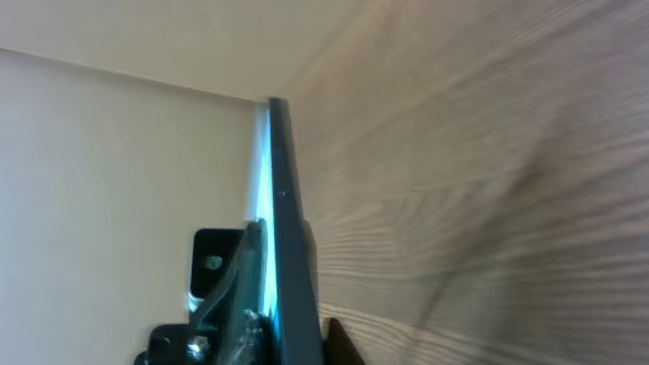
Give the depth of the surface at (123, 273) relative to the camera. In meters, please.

0.711 meters

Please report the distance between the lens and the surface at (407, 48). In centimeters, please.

40.5 centimeters

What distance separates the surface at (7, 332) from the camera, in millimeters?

611 millimeters

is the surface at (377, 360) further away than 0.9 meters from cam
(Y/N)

N

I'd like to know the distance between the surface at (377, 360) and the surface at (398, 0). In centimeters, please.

37.6 centimeters

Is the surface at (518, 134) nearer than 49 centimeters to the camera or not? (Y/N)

Y

